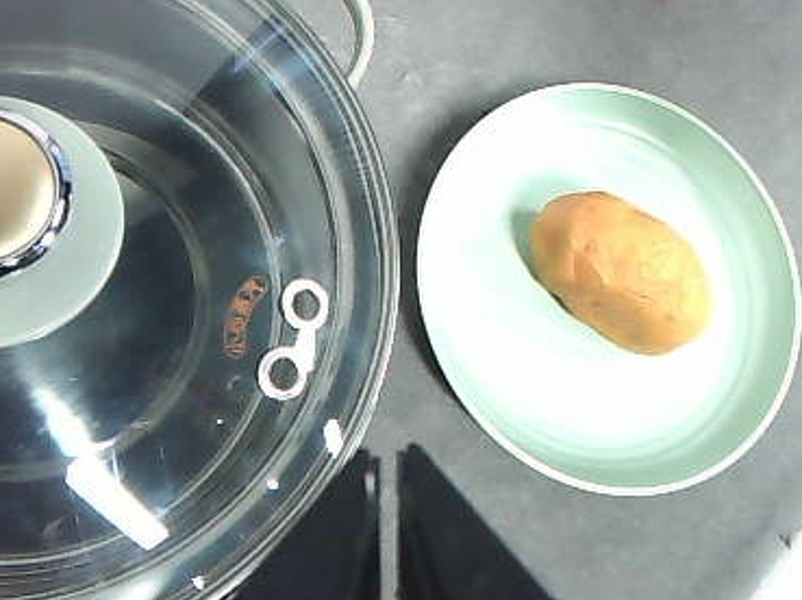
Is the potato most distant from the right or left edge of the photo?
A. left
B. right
A. left
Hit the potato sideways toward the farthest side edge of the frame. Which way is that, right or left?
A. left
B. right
A. left
